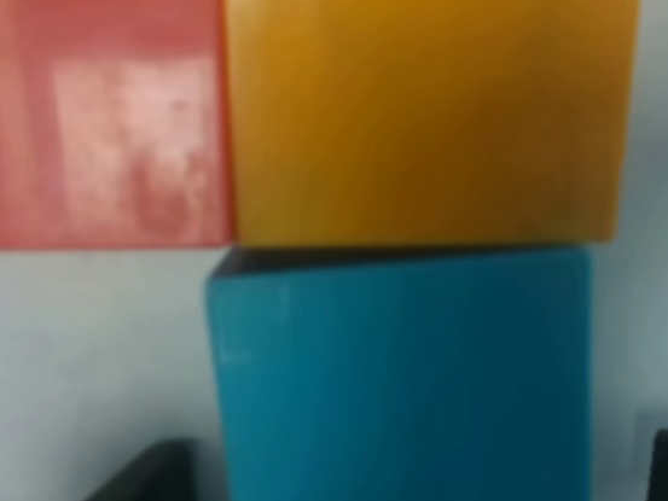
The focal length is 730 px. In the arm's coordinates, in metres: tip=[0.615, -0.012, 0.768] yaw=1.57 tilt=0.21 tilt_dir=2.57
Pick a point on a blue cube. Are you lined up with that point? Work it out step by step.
Blue cube: at (405, 408)
Where the gripper would land: (404, 471)
Error right in the image ≈ -0.005 m
Error up in the image ≈ 0.020 m
Image right, in the arm's axes = (cos(yaw), sin(yaw)) = (cos(1.57), sin(1.57)) = (0.001, 1.000)
Image up, in the arm's axes = (-sin(yaw), cos(yaw)) = (-1.000, 0.001)
Move = error right * image right + error up * image up = -0.005 * (0.001, 1.000) + 0.020 * (-1.000, 0.001) = (-0.020, -0.005) m
New position = tip + move = (0.615, -0.012) + (-0.020, -0.005) = (0.595, -0.017) m
Length of the move = sqrt((-0.020)^2 + (-0.005)^2) = 0.021 m
Lined up (within 0.02 m)? 0.021 >= 0.02, so no
